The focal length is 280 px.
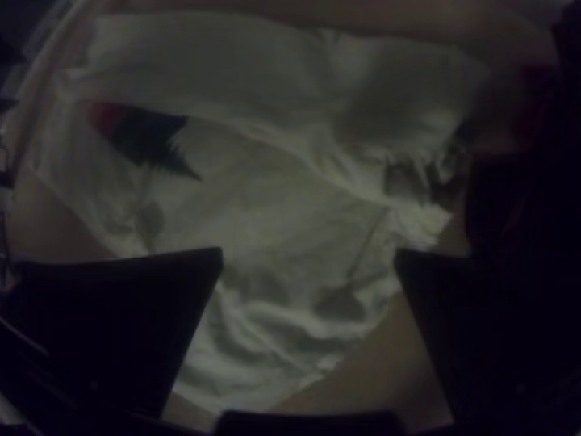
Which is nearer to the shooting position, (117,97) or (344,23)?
(344,23)

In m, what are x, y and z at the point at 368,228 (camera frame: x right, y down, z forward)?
(0.057, 0.009, 0.200)

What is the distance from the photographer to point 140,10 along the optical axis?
30.4 centimetres

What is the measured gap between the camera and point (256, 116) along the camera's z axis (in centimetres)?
23.0

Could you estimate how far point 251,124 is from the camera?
0.23 m

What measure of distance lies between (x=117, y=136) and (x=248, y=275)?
0.22 meters

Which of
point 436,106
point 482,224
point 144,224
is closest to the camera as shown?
point 482,224

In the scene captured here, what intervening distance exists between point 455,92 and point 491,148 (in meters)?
0.06

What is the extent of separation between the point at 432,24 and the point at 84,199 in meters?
0.44

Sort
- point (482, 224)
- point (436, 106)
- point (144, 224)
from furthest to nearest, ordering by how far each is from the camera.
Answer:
point (144, 224), point (436, 106), point (482, 224)

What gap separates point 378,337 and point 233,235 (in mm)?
139

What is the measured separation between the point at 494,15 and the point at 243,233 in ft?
1.18

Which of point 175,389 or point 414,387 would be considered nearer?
point 414,387

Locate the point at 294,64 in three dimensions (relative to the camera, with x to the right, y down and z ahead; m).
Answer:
(0.002, -0.141, 0.228)

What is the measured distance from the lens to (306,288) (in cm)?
20.6

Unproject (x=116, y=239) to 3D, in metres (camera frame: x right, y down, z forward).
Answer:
(-0.185, 0.028, 0.253)

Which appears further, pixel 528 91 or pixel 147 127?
pixel 147 127

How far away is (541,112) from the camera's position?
15.0 centimetres

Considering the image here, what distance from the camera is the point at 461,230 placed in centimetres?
18.3

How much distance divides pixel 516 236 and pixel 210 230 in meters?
0.23

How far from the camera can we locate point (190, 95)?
24.9 centimetres

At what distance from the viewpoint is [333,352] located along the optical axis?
19.6 cm

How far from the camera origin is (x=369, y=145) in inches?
8.11
